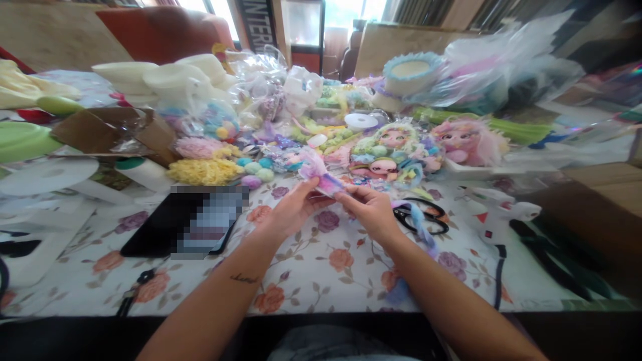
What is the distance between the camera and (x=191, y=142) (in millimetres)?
294

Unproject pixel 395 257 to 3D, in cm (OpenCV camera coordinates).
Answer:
(10.0, 14.0, 22.0)

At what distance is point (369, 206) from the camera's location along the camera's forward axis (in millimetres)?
221

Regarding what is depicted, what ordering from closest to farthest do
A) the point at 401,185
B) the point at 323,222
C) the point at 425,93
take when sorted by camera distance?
1. the point at 323,222
2. the point at 401,185
3. the point at 425,93

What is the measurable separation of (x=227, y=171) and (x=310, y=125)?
0.872 ft

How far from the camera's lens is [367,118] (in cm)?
42.9

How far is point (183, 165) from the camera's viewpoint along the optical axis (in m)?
0.290

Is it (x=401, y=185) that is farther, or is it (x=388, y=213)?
(x=401, y=185)

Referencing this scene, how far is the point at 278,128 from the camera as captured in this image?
442 mm

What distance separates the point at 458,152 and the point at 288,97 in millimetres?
453

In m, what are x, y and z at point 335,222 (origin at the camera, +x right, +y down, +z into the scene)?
(0.021, 0.103, 0.300)

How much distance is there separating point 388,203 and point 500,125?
0.429 m

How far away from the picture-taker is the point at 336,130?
40.9 centimetres

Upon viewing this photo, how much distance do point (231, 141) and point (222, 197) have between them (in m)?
0.187

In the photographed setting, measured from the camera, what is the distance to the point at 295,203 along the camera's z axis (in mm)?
224

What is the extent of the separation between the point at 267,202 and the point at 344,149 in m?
0.240

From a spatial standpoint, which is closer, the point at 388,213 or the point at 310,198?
the point at 388,213

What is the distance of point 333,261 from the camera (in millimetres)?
250

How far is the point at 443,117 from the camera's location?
417mm

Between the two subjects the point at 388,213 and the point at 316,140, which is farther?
the point at 316,140

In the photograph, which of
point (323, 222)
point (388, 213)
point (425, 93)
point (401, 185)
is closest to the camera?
point (388, 213)

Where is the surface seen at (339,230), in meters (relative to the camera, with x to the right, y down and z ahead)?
(0.028, 0.118, 0.289)

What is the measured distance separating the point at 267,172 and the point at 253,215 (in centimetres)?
12.2
